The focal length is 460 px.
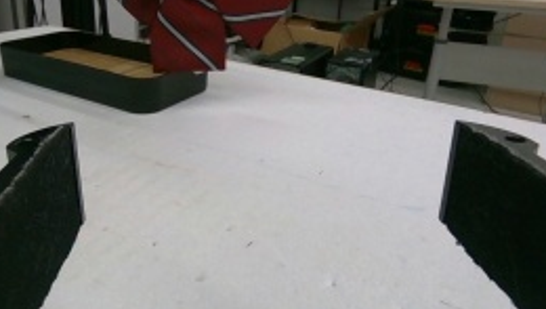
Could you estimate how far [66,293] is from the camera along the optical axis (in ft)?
0.586

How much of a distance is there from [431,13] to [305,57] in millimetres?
1296

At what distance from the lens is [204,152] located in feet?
0.995

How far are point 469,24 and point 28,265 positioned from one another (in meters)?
2.738

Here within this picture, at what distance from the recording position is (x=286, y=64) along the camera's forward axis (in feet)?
5.418

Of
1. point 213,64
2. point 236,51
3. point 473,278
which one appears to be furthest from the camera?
point 236,51

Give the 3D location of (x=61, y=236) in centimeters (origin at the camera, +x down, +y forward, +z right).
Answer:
(1.6, 8.4, -4.0)

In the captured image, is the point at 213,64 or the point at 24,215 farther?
the point at 213,64

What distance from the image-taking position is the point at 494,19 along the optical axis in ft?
8.027

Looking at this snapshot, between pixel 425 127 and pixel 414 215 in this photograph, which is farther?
pixel 425 127

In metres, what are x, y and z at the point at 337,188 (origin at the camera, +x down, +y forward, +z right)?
(0.019, 0.277, 0.036)

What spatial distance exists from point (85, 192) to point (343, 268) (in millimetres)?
142

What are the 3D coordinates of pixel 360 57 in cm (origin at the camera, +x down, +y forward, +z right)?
(-38.8, 186.2, 34.1)

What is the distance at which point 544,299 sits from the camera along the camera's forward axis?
8.3cm

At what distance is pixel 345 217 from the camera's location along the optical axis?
0.248 m

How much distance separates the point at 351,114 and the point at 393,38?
260.8 cm

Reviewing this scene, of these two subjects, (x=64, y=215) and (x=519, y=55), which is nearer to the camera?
(x=64, y=215)

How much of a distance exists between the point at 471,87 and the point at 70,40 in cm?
272.7

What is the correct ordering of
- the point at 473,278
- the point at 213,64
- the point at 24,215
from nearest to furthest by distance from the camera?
the point at 24,215
the point at 473,278
the point at 213,64

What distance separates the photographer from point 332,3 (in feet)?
10.479

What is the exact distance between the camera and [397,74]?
2.887 meters

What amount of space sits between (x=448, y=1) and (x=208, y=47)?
115.1 cm

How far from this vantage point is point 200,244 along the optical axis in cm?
21.5
